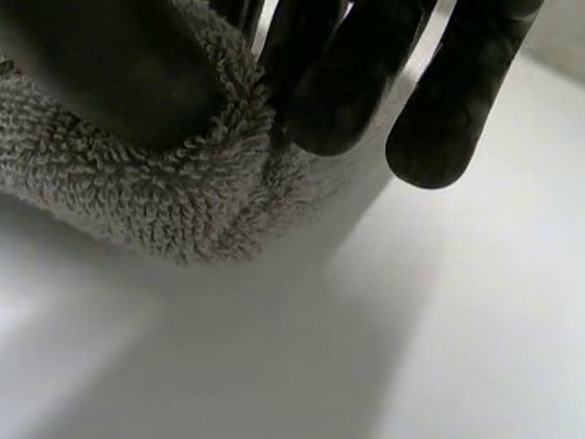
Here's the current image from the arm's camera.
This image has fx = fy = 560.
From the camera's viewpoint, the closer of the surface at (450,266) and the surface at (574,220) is the surface at (450,266).
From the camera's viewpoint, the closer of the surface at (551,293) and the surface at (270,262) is the surface at (270,262).
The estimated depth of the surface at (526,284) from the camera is 37.2 cm.
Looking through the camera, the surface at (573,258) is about 40.2 cm away.
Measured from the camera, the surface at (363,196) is 36.9 cm away.
